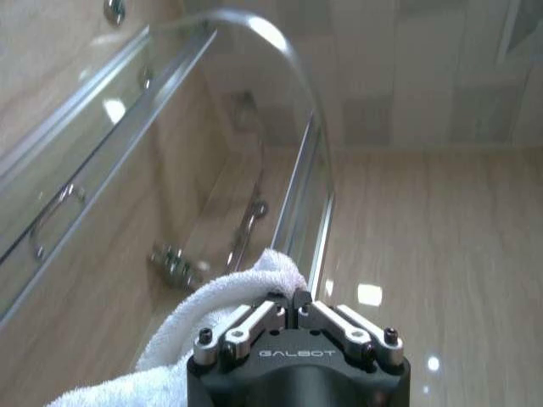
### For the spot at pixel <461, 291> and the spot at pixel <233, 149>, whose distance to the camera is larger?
spot at pixel <233, 149>

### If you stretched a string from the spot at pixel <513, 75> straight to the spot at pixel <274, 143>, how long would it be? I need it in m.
1.30

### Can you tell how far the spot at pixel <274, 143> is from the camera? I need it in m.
1.94

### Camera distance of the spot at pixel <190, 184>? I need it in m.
1.72

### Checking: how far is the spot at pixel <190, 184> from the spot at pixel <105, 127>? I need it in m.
0.65

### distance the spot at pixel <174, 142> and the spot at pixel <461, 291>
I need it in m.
1.52

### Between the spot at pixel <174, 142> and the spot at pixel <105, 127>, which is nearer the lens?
spot at pixel <105, 127>

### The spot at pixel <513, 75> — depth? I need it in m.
1.29

